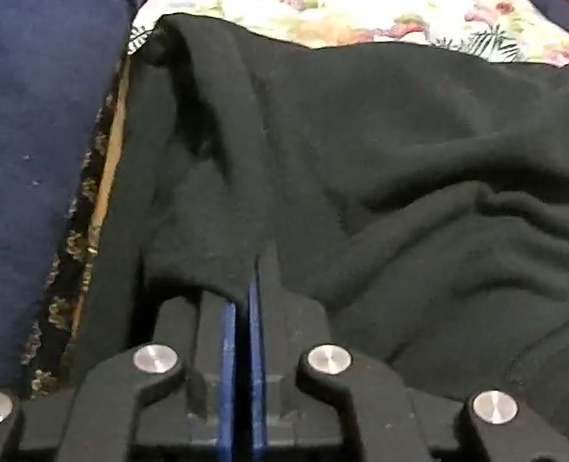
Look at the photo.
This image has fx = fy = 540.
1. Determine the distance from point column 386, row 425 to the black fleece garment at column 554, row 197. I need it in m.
Around 0.192 meters, point to point.
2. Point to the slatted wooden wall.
I can't see the slatted wooden wall here.
